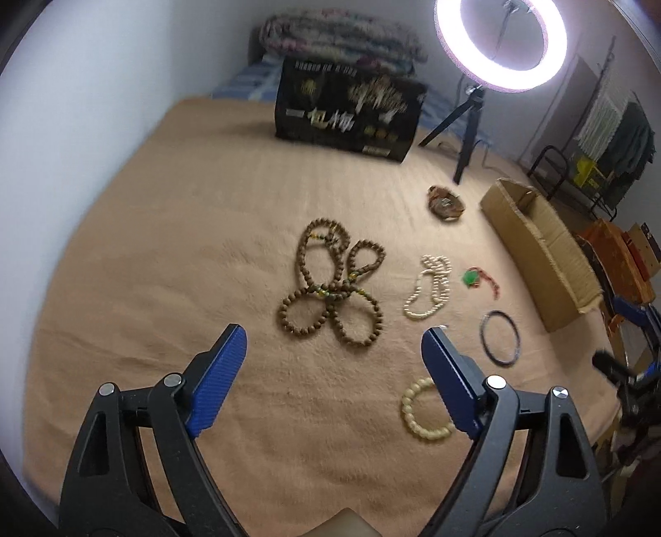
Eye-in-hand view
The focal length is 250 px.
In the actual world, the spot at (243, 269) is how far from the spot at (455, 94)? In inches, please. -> Roughly 72.9 in in a straight line.
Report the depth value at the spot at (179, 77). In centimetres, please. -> 37.7 cm from the camera.
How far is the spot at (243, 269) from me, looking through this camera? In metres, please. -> The spot at (243, 269) sits about 0.230 m away.
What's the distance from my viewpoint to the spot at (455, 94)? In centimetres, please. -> Around 132.8 cm.
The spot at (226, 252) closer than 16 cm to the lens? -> no
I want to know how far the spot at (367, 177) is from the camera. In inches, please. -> Close to 14.2 in.
